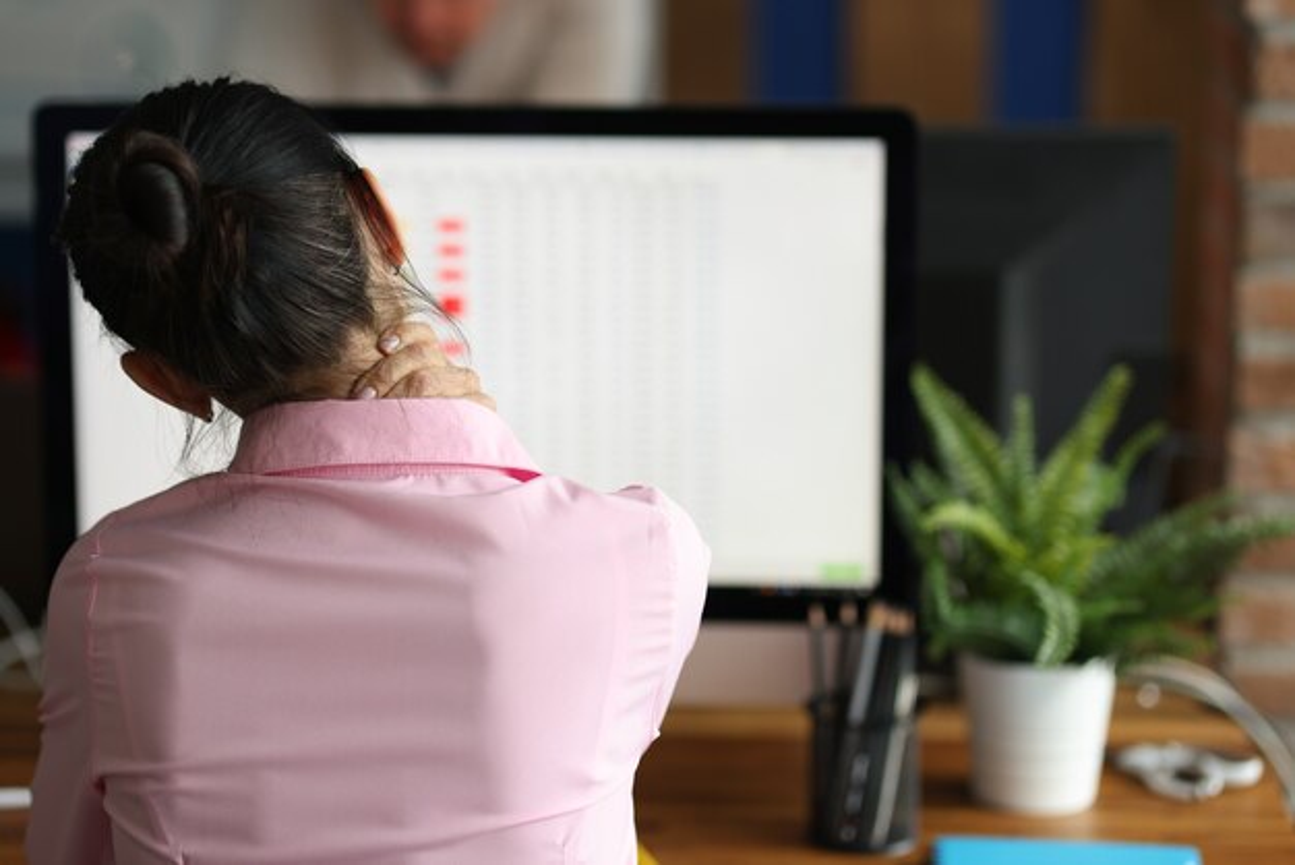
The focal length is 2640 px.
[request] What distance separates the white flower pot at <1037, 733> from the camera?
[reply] roughly 1.75 metres
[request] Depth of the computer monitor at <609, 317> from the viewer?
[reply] roughly 1.85 metres
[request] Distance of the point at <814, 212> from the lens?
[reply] roughly 1.84 metres
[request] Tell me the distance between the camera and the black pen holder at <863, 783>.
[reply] roughly 1.70 metres
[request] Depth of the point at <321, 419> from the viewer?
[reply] roughly 1.43 metres
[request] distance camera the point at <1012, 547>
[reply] roughly 1.79 metres
